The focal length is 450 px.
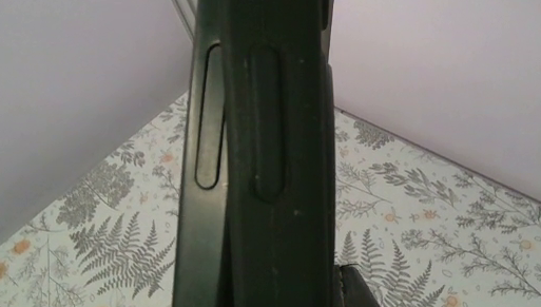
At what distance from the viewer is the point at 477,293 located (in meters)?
0.408

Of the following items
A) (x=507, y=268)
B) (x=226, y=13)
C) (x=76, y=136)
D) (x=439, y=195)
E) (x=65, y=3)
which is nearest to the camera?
(x=226, y=13)

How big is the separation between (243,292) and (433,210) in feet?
1.492

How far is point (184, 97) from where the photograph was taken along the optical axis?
70.6cm

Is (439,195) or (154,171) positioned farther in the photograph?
(154,171)

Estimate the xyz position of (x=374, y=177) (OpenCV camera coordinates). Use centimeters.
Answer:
(12.2, 2.8, 51.8)

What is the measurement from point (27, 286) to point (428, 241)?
45.8 centimetres

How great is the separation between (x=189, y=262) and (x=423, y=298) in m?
0.407

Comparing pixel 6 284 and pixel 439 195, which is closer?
pixel 439 195

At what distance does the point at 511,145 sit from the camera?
1.401ft

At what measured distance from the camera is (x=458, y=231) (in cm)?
45.0

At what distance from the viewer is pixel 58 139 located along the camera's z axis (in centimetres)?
66.7

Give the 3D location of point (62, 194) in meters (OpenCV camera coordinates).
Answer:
(-0.277, 0.054, 0.636)

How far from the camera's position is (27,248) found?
23.32 inches

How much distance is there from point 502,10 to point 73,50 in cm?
53.2

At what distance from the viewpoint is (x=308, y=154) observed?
5.3 centimetres

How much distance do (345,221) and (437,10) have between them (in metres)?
0.238

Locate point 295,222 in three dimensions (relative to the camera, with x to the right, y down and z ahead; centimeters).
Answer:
(0.3, 0.8, 5.4)

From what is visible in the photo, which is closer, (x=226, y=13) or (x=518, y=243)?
(x=226, y=13)

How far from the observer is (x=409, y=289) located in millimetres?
428

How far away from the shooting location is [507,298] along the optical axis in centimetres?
39.7

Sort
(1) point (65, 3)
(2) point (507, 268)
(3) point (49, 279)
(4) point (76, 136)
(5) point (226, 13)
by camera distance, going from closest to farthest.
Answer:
(5) point (226, 13)
(2) point (507, 268)
(3) point (49, 279)
(1) point (65, 3)
(4) point (76, 136)

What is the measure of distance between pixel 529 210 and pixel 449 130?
11.5 cm
